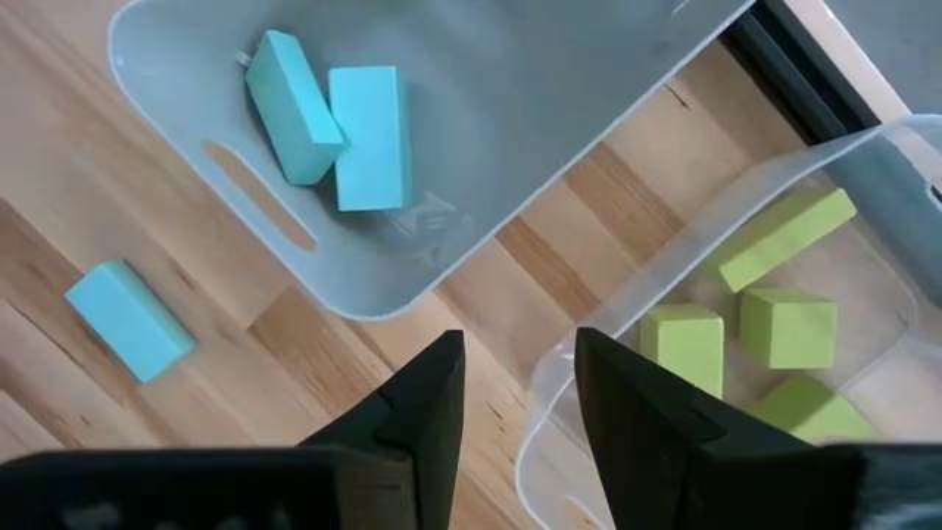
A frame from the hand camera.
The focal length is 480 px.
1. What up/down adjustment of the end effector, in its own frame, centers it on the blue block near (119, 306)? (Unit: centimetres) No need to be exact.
The gripper should go 5 cm down.
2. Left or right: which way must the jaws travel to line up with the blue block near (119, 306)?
Left for the blue block near (119, 306).
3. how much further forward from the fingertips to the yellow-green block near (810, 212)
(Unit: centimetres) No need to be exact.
Something like 10 cm.
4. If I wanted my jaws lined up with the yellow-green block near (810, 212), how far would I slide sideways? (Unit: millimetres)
About 131 mm to the right.
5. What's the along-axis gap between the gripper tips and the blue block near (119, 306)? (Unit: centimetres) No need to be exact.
About 13 cm.
